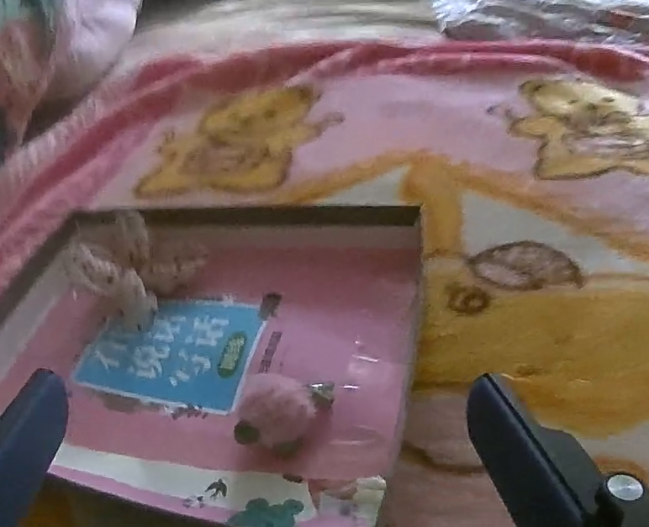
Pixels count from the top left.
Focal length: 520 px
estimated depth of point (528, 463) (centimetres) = 9
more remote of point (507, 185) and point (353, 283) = point (507, 185)
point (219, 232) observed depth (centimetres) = 39
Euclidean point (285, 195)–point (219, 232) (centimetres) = 8
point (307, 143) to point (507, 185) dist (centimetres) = 20
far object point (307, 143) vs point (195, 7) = point (195, 7)
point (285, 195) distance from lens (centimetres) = 44
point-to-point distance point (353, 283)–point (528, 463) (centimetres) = 26
